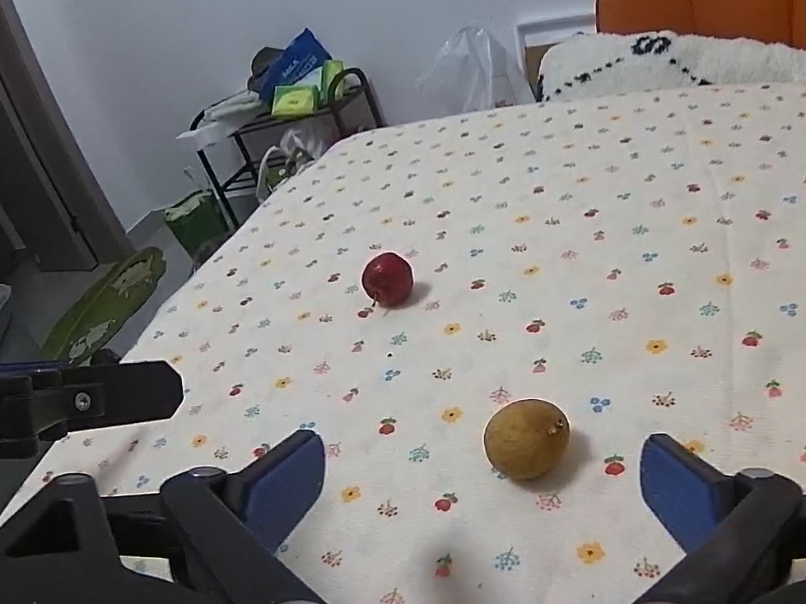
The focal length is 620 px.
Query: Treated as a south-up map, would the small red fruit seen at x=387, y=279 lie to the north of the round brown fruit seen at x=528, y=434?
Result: No.
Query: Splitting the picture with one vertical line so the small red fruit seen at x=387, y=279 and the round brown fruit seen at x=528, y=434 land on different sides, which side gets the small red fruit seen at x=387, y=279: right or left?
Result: Left.
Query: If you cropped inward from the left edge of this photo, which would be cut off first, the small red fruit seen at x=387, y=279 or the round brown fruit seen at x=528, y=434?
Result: The small red fruit.
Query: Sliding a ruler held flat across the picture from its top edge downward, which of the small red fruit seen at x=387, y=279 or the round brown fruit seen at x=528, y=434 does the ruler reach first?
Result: The small red fruit.
